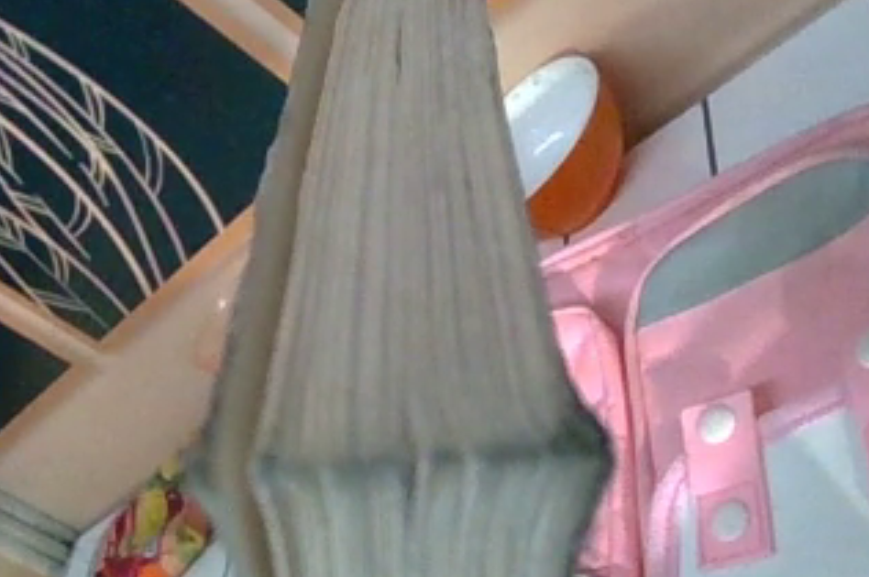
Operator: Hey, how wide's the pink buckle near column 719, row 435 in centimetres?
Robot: around 2.4cm
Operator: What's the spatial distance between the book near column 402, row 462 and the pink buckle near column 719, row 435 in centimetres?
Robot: around 32.0cm
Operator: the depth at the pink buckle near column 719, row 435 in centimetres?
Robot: around 34.9cm
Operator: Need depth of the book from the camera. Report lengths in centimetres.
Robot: around 4.8cm
